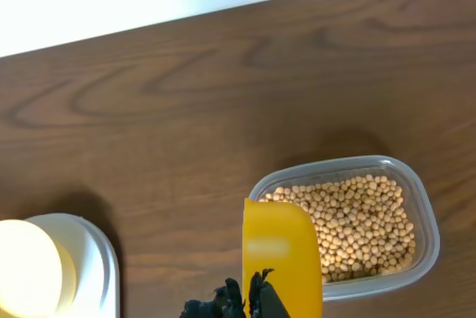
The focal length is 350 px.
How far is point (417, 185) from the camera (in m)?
0.305
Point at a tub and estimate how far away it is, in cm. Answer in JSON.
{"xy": [427, 239], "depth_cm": 29.1}
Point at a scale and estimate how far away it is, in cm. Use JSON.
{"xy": [91, 310], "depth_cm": 33.7}
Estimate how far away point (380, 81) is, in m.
0.421
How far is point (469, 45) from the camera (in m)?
0.423
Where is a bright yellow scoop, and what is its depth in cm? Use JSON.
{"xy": [282, 261], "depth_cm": 12.0}
